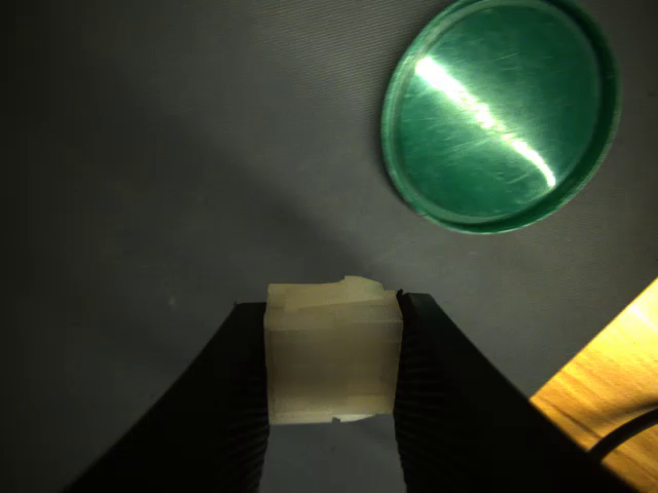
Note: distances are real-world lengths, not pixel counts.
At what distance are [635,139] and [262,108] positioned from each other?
0.466 feet

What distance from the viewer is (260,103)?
22.5 centimetres

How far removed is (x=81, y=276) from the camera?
0.236 metres

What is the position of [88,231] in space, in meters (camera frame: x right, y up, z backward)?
(-0.089, 0.006, -0.231)

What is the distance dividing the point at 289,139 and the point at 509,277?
0.348 ft

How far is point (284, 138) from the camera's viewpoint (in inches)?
9.05

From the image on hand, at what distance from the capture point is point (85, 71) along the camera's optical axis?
21.4 centimetres

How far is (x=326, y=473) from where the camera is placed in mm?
285

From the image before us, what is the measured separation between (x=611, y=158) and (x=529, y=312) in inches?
2.72

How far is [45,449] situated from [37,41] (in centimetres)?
16.2

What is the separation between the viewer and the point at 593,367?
27.3 cm

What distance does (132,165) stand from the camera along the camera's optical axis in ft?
0.736

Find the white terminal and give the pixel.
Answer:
(330,354)

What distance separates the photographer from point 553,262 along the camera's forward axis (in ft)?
0.838

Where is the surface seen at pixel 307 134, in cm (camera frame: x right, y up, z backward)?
(-0.8, 4.2, -23.0)
